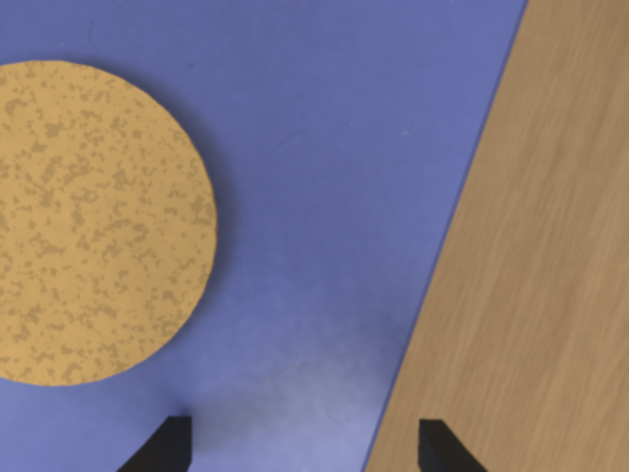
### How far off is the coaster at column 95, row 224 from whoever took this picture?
14.1 centimetres

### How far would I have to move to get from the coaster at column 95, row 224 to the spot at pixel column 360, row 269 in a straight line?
7.4 centimetres

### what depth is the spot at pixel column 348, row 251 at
15.0 centimetres

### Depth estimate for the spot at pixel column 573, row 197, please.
90.7 centimetres

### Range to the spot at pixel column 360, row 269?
15.1 centimetres

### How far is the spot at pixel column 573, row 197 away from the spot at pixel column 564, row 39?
26.7 centimetres

